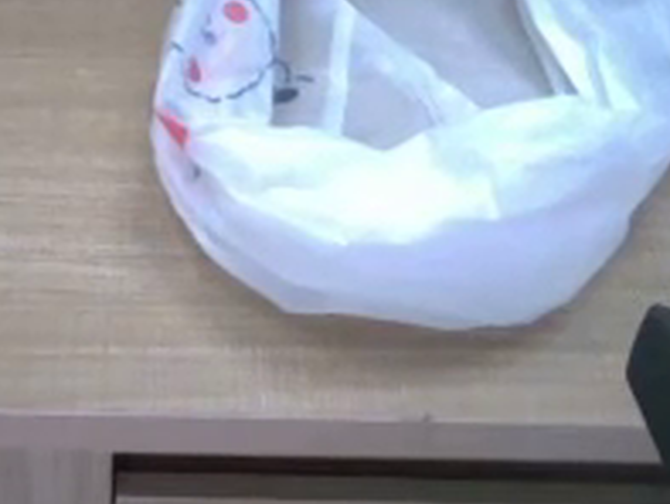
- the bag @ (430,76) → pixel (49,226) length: 19.6 centimeters.
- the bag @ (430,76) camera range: 56.0 centimeters.
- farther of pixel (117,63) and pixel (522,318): Pixel (117,63).
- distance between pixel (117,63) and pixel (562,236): 22.6 centimeters.
